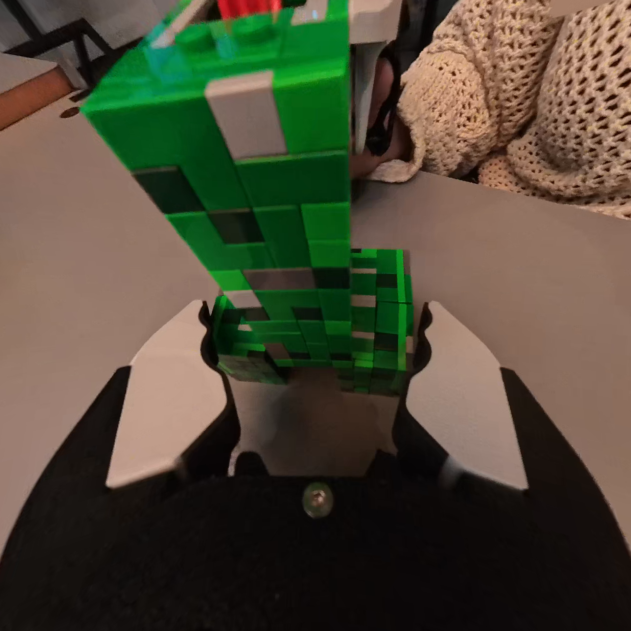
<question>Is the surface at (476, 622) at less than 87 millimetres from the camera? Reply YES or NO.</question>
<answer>YES</answer>
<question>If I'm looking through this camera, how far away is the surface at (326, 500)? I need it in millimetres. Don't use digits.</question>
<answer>Fifty-one millimetres</answer>
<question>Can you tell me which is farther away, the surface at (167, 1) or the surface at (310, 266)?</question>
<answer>The surface at (167, 1)</answer>
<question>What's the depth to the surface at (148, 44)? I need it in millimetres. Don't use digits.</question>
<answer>Forty-two millimetres</answer>
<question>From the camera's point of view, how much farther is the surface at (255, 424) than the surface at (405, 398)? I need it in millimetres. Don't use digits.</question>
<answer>Seventy-seven millimetres</answer>
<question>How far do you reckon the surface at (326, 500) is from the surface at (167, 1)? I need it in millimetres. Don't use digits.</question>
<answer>Five thousand millimetres</answer>
